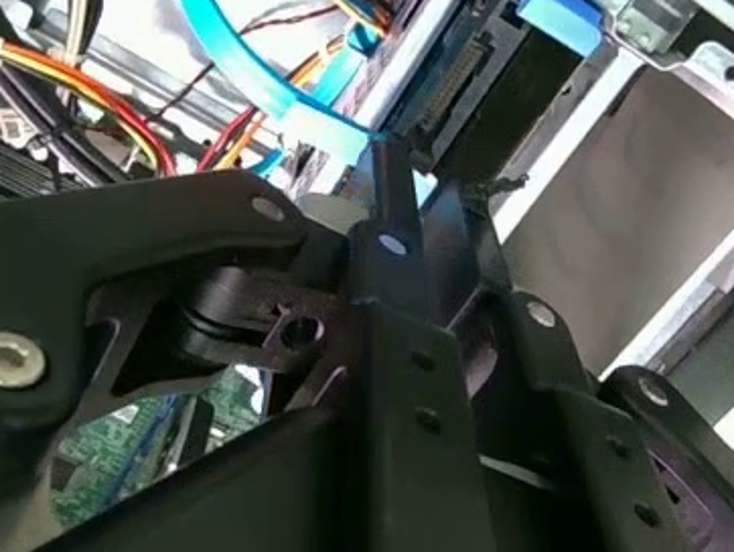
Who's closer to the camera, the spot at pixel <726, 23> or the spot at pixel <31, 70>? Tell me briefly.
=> The closer one is the spot at pixel <726, 23>.
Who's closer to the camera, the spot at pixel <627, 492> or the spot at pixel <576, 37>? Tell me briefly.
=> The closer one is the spot at pixel <627, 492>.
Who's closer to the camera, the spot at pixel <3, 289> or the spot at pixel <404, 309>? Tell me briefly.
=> The closer one is the spot at pixel <3, 289>.
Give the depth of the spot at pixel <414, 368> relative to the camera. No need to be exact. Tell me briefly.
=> It's 9 centimeters away.
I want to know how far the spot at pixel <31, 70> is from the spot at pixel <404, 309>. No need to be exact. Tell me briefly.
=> The distance is about 17 centimeters.
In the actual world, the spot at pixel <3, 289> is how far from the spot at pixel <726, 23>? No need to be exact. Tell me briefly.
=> About 13 centimeters.
